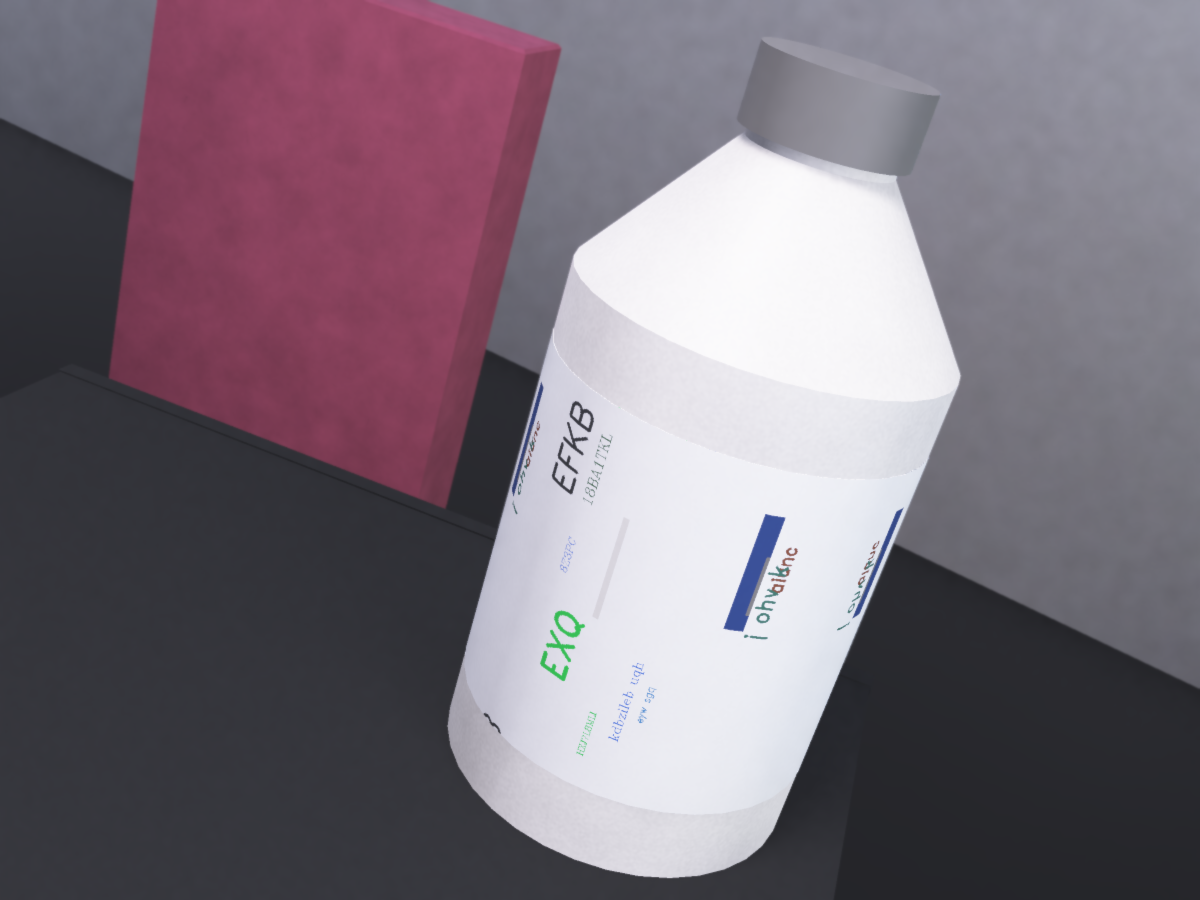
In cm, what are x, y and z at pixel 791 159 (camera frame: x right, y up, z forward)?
(3.0, 4.5, 20.8)

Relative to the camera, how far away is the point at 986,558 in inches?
134.33

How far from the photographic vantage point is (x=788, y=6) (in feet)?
10.823

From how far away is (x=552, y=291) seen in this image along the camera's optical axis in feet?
12.545

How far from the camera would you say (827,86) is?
200 mm

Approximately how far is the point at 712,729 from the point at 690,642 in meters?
0.018

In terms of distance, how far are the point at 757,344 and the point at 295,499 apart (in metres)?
0.162

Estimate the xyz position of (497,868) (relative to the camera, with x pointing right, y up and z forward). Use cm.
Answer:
(-1.8, -7.3, 23.0)

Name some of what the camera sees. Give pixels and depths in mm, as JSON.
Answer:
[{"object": "bottle", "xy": [710, 482], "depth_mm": 206}]

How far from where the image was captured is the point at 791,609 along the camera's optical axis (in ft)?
0.714

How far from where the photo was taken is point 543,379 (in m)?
0.230

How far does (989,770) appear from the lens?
2662 millimetres

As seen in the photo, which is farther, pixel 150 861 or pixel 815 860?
pixel 815 860

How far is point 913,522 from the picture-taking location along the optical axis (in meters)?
3.481

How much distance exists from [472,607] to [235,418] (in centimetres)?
141.9

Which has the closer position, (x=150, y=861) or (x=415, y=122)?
(x=150, y=861)

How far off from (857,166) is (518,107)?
50.46 inches

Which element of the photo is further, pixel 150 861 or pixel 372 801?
pixel 372 801
